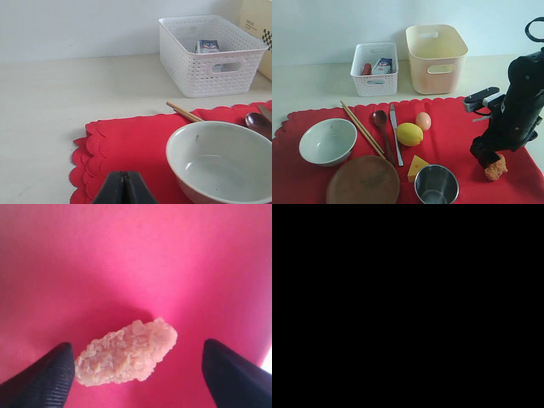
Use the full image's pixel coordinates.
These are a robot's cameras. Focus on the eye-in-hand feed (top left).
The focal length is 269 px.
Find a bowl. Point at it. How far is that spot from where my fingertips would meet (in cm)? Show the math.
Where the fingertips would meet: pixel (126, 191), depth ≈ 12.0 cm
Bowl: pixel (228, 165), depth ≈ 35.1 cm
Forward = object depth − fingertip depth = 35.1 − 12.0 = 23.1 cm
Right of the fingertips ≈ 13.5 cm
Down from the fingertips ≈ 2.7 cm
Straight-line distance = √(forward² + right² + down²) = √(23.1² + 13.5² + 2.7²) = 26.9 cm
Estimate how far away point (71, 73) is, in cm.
59.6
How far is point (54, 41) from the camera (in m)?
0.63
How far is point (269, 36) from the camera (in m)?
0.53
